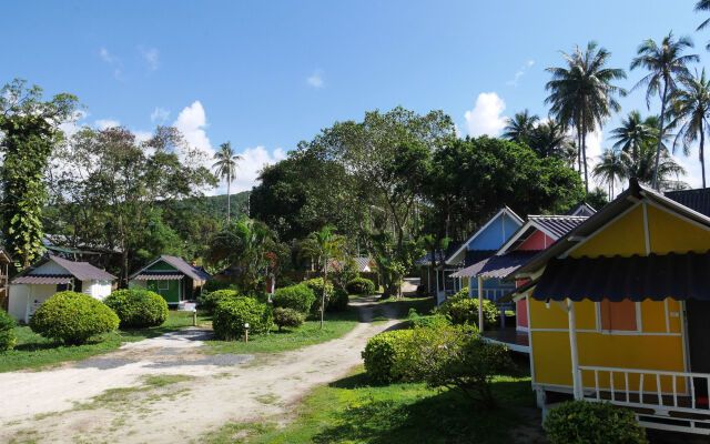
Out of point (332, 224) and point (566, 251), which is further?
point (332, 224)

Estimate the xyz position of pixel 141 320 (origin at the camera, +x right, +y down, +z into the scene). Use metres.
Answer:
(-12.33, 5.67, 25.19)

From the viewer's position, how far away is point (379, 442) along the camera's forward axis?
8.09 meters

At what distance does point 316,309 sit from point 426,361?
22572 millimetres

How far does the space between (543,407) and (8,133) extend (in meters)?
36.0

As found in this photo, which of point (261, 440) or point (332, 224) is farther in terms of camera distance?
point (332, 224)

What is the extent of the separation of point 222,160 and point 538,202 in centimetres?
5134

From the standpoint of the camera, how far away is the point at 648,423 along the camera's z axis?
6617 millimetres

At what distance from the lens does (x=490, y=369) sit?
351 inches

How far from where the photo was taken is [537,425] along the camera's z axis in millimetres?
8383

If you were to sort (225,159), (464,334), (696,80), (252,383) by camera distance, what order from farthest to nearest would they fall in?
(225,159) > (696,80) > (252,383) > (464,334)

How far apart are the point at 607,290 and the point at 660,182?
4735 cm

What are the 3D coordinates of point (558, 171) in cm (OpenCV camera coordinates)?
(1465, -363, 3139)

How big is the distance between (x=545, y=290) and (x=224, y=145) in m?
67.7

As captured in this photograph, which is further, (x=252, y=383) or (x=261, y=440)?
(x=252, y=383)

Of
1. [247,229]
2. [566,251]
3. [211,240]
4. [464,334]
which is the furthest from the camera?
[211,240]

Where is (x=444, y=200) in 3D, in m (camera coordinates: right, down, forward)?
(7.09, -1.72, 34.66)

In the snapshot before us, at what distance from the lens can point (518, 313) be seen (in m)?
15.2

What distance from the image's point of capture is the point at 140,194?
38875mm

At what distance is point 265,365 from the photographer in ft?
53.7

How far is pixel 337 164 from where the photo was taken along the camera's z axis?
38.7 metres

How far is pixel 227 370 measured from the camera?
1552cm

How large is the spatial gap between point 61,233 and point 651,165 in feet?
190
